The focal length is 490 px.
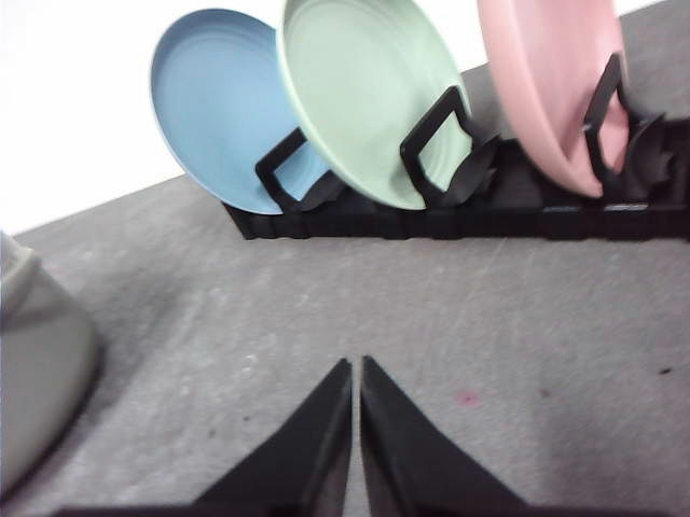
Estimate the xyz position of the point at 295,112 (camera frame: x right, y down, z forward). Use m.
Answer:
(-0.038, -0.093, 0.314)

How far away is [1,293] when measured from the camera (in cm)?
29.2

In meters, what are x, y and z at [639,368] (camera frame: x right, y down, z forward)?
(0.132, 0.052, 0.227)

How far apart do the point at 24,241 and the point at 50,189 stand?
102 millimetres

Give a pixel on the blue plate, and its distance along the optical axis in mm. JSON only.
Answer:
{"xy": [210, 102], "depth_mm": 462}

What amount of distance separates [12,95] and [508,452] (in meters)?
0.90

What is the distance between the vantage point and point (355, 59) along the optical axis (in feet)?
1.27

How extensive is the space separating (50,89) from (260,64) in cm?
46.5

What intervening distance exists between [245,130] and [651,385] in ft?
1.31

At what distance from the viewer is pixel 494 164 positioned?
407 mm

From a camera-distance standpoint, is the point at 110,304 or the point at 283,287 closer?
the point at 283,287

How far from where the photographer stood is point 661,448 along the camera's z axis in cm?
19.6

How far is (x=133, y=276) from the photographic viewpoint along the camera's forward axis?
0.55 m

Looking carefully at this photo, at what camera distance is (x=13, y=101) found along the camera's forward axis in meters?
0.78

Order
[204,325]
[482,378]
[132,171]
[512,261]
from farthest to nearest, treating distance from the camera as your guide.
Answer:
[132,171] → [204,325] → [512,261] → [482,378]

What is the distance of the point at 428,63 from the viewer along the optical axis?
1.423 ft

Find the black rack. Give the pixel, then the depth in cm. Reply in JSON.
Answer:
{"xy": [485, 210], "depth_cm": 33.8}

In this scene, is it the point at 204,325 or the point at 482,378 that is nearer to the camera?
the point at 482,378

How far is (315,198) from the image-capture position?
47.2 cm
